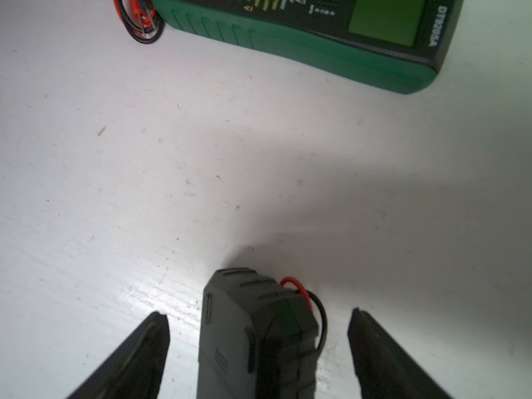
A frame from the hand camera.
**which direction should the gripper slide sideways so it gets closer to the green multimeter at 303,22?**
Right.

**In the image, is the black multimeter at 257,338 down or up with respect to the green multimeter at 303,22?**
Down.

